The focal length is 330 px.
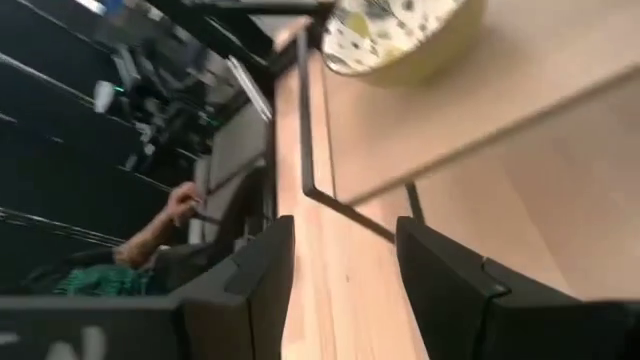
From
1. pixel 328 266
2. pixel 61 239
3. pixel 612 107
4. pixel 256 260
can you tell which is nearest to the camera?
pixel 256 260

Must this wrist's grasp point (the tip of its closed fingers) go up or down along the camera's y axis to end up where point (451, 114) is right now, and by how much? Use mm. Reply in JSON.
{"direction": "up", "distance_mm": 68}

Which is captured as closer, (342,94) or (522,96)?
(522,96)

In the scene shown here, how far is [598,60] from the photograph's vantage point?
185mm

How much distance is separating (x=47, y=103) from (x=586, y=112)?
6.893 feet

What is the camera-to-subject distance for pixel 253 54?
62.9 centimetres

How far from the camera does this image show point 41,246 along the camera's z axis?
151.2 cm

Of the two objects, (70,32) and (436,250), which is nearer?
(436,250)

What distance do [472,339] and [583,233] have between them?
0.280 metres

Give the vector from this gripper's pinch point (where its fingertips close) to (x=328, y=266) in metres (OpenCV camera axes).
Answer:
(0.000, 0.098, 0.332)

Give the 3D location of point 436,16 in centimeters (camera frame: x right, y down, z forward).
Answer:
(10.6, -15.1, 29.5)

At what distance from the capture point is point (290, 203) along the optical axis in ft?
1.824

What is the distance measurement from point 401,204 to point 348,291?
12.7 centimetres

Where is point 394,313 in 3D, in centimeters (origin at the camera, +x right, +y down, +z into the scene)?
(8.0, 14.3, 34.9)

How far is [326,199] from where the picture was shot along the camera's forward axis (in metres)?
0.246

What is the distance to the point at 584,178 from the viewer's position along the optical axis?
0.944 ft

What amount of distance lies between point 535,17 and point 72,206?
1994 millimetres

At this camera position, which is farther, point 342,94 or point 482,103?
point 342,94

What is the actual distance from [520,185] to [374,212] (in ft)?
0.564

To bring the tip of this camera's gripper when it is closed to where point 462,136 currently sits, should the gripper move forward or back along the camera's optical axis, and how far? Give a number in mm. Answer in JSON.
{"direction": "forward", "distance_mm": 115}

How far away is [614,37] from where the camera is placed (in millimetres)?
184

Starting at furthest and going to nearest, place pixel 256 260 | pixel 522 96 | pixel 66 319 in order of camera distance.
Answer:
1. pixel 522 96
2. pixel 256 260
3. pixel 66 319

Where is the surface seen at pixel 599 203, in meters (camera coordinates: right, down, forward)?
(0.238, 0.019, 0.273)

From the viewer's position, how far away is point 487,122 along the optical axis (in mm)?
216

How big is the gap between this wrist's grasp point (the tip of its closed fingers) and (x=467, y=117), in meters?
0.164

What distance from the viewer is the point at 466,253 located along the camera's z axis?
0.244 ft

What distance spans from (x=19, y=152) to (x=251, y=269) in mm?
2009
